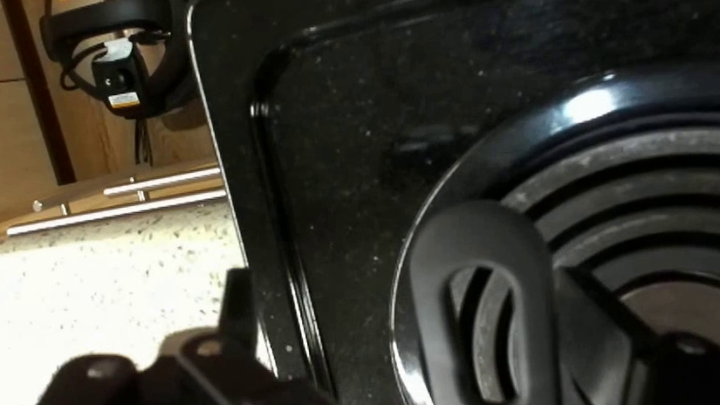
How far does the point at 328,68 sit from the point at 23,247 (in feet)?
0.751

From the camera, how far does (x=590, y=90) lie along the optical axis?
203mm

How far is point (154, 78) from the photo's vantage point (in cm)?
91.4

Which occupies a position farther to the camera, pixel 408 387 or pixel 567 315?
pixel 408 387

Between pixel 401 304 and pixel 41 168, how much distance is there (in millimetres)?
1096

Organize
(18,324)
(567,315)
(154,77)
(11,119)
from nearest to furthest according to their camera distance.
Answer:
(567,315) → (18,324) → (154,77) → (11,119)

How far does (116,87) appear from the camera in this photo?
913 millimetres

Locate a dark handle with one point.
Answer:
[532, 315]

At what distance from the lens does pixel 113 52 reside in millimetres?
890

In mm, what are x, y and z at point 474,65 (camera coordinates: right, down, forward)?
(36, -43, 211)

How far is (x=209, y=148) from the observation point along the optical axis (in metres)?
1.165

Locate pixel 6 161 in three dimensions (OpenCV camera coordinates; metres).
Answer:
(-0.617, -0.072, 1.066)

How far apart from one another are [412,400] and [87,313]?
19.6 cm

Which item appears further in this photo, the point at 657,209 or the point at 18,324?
the point at 18,324

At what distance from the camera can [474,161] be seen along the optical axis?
0.216 m

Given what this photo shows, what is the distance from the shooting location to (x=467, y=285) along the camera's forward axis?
0.724ft

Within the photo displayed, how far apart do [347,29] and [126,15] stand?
75.3cm

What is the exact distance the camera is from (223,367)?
0.111 meters
